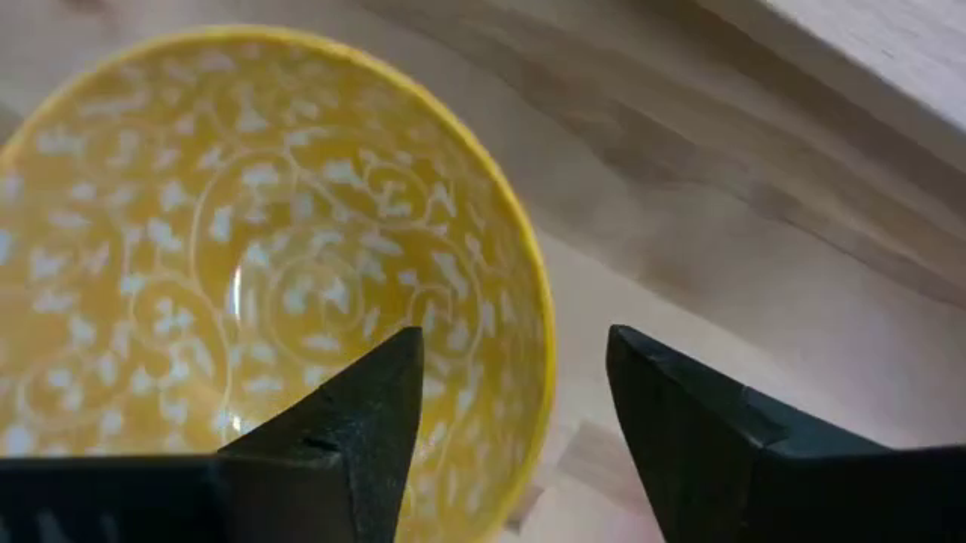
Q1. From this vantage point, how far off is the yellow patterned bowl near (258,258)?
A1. 14.7 cm

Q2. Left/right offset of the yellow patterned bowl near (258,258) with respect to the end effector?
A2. 7.8 cm left

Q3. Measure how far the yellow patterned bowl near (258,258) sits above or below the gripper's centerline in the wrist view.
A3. 0.8 cm up

